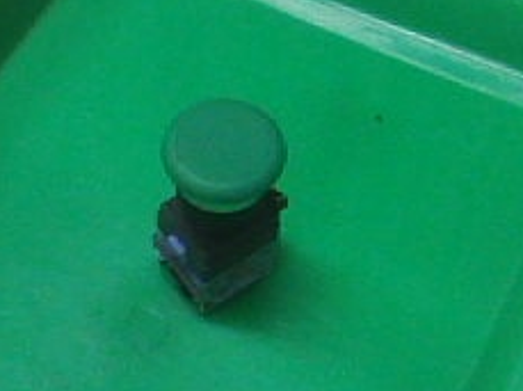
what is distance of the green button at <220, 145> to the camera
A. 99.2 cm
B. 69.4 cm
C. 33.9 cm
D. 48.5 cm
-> C
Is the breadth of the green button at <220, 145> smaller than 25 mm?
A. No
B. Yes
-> A
